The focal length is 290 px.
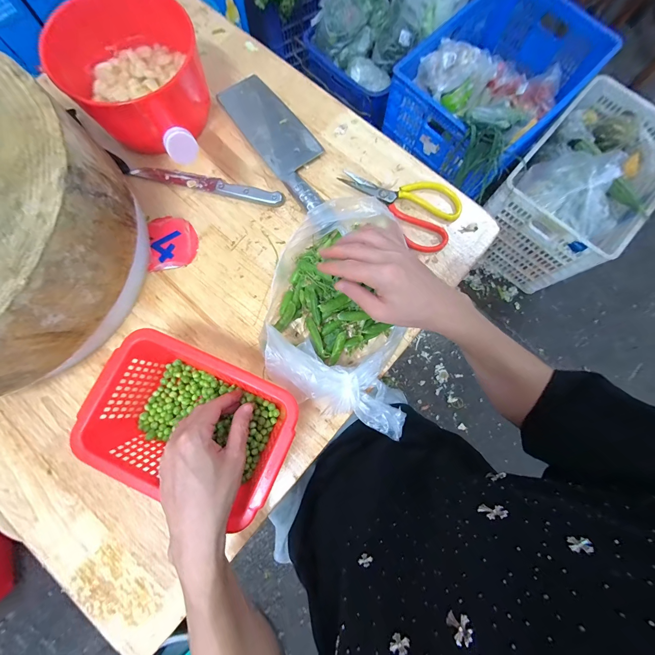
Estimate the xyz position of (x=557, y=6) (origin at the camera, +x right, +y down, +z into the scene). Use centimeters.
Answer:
(81.4, -113.3, 101.7)

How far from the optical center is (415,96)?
37.48 inches

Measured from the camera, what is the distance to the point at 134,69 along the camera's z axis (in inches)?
17.73

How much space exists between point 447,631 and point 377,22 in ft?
5.567

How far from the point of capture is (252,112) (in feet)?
1.603

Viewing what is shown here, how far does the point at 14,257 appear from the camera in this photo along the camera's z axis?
0.908 ft

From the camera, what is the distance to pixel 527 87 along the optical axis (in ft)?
3.753

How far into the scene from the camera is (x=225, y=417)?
376 mm

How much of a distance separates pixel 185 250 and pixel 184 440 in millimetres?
289

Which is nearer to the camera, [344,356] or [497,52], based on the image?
[344,356]

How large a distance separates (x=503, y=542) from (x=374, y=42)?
1584 millimetres

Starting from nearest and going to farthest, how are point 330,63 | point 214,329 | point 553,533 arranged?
point 553,533
point 214,329
point 330,63

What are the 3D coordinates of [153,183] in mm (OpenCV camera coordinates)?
(-278, -231, 461)

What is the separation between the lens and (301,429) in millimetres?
397

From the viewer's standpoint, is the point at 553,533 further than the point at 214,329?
No

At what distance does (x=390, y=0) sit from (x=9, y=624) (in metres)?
2.659

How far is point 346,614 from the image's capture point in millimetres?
266

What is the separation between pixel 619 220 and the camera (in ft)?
3.061

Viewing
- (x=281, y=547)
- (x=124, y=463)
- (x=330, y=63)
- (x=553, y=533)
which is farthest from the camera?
(x=330, y=63)

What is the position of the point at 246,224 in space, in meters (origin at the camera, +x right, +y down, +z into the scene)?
(-0.127, -0.162, 0.451)

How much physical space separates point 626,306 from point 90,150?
1.714 m

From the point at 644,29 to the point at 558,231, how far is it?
5.361 feet

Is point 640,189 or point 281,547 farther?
point 640,189
